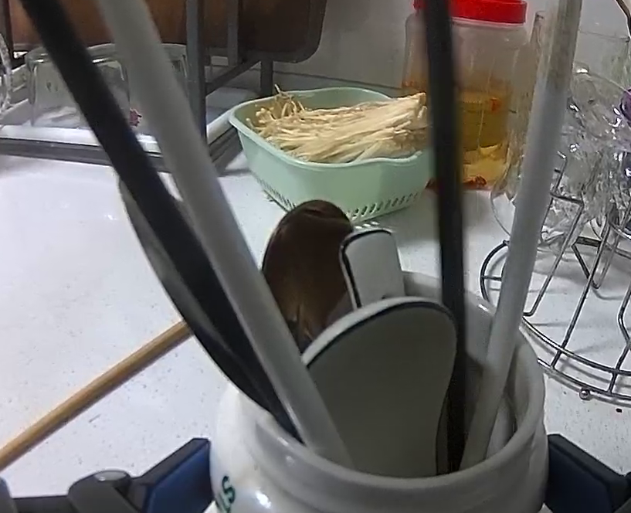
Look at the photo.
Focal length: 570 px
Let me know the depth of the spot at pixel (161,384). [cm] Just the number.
27.8

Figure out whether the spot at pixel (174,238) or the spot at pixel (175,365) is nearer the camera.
spot at pixel (174,238)

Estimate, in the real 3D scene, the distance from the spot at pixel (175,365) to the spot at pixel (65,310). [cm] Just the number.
9.0

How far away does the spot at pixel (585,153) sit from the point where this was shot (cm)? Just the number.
31.1

